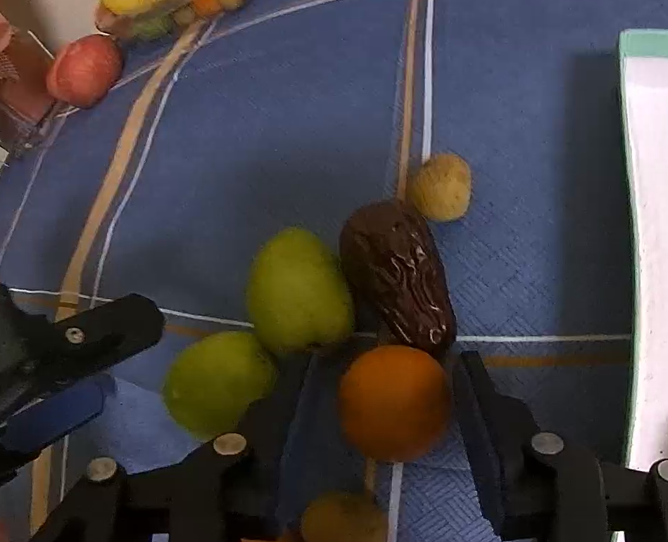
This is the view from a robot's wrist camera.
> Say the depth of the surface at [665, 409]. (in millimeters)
Roughly 97 millimeters.
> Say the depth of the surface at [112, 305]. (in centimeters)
Roughly 12.4 centimeters.
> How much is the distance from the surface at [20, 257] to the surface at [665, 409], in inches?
Roughly 17.9 inches.
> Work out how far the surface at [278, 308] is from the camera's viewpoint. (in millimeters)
Roughly 137 millimeters.
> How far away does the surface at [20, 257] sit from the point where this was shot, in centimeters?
Roughly 32.5 centimeters.
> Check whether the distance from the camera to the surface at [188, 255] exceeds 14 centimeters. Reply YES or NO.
YES.
